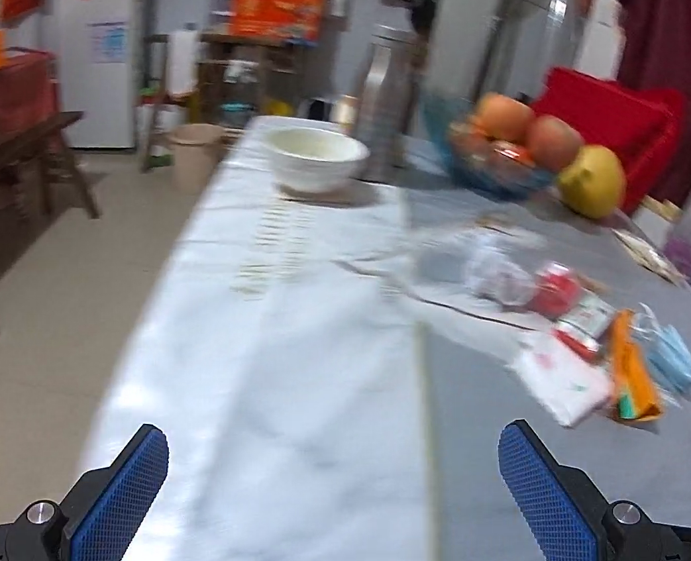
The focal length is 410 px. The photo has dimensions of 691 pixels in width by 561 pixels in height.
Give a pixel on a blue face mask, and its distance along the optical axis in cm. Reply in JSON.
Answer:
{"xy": [668, 352], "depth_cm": 31.9}

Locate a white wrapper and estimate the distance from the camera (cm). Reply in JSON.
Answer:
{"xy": [566, 379], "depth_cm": 29.3}

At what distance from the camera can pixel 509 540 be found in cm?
18.7

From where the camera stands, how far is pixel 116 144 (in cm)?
206.6

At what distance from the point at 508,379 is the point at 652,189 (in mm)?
887

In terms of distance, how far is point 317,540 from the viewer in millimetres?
176

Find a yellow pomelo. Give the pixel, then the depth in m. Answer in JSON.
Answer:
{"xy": [592, 180], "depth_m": 0.565}

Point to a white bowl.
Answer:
(317, 153)

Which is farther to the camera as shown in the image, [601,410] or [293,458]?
[601,410]

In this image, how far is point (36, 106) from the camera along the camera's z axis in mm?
1183

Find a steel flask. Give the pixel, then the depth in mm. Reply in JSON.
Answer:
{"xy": [390, 101], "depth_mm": 476}

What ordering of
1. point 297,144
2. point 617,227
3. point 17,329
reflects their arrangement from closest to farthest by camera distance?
point 297,144 < point 617,227 < point 17,329

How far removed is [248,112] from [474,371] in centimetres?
206.6

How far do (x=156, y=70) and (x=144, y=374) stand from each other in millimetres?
2417

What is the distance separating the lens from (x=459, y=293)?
0.363 meters

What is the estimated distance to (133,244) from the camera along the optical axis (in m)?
1.460

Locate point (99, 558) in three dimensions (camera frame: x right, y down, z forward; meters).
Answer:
(-0.051, 0.057, 0.058)

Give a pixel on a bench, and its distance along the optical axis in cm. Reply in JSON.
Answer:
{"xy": [11, 156], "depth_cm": 101.9}

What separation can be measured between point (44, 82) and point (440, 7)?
1.932m

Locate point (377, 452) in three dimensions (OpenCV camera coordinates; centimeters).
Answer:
(1.9, 10.0, 22.3)

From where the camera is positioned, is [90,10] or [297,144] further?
[90,10]

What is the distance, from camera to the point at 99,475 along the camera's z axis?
74 millimetres

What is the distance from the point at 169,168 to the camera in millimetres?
2010
